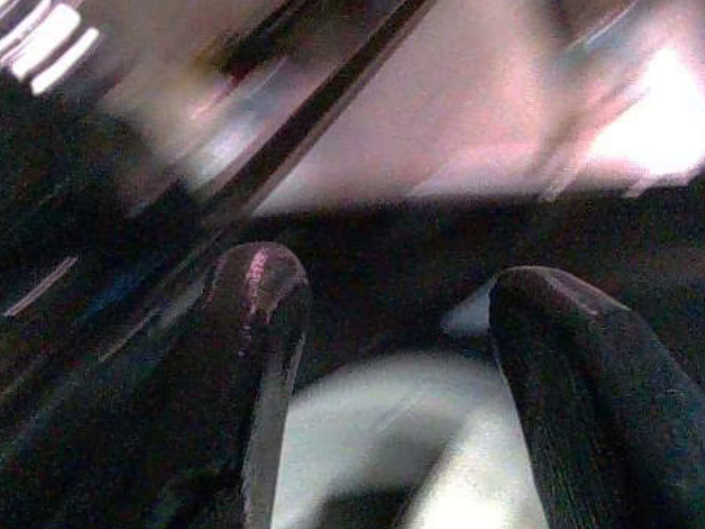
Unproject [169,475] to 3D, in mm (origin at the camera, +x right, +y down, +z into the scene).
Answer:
(-17, 20, 62)

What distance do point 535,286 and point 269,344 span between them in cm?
4.0

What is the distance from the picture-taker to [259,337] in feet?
0.24

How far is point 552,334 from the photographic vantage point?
0.08 meters

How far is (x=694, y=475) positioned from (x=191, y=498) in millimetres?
47

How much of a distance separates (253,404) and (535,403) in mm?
45

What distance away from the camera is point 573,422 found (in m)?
0.07

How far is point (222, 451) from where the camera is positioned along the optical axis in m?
0.06

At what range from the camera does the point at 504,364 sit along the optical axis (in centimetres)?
10.8

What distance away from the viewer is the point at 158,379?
70 millimetres

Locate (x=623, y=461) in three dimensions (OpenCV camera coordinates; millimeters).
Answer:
(26, 19, 63)

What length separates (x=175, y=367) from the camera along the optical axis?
71 millimetres

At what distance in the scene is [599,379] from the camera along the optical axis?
0.07 meters

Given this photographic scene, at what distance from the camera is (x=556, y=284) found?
0.09 metres

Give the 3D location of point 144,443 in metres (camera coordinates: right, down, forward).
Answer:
(-0.021, 0.018, 0.064)
